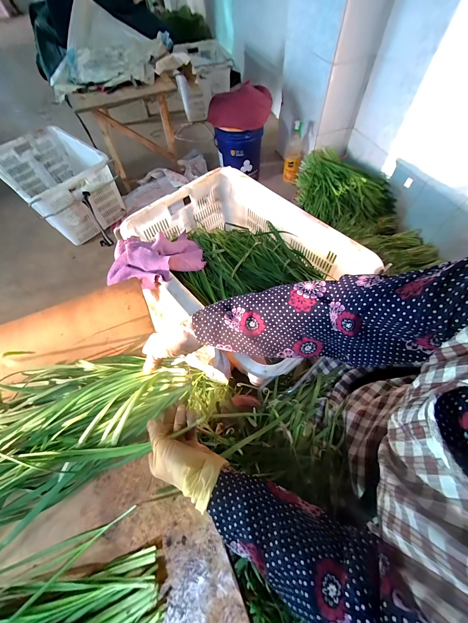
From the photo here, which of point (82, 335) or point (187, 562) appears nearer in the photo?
point (187, 562)

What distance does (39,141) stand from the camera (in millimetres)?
1493

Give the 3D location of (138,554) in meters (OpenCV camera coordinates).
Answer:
(-0.125, 0.317, 0.310)

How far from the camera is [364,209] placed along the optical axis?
4.241ft

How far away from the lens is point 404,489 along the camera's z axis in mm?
217

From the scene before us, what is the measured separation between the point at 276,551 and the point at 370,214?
1510 millimetres

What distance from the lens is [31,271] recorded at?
55.42 inches

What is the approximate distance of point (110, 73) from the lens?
110.8 cm

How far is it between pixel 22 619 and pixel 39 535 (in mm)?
75

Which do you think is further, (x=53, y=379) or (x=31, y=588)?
(x=53, y=379)

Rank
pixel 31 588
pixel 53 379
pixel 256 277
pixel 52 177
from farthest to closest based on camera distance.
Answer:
pixel 52 177 > pixel 256 277 > pixel 53 379 > pixel 31 588

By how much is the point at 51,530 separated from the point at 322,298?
50.1 centimetres

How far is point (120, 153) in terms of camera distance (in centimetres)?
147.1

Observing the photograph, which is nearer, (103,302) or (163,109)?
(103,302)

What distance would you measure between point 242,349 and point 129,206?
1.569 m

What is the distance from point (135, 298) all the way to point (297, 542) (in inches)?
18.94

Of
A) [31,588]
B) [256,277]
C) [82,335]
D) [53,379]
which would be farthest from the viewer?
[256,277]

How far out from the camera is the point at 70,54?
120.8 cm

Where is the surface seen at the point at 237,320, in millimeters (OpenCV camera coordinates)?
(6, 14, 361)

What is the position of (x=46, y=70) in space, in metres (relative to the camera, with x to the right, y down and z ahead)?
(-1.154, -1.480, 1.461)

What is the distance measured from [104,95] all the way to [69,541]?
1.541 meters

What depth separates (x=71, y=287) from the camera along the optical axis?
133.1cm

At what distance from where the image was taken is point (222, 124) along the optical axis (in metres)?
1.338
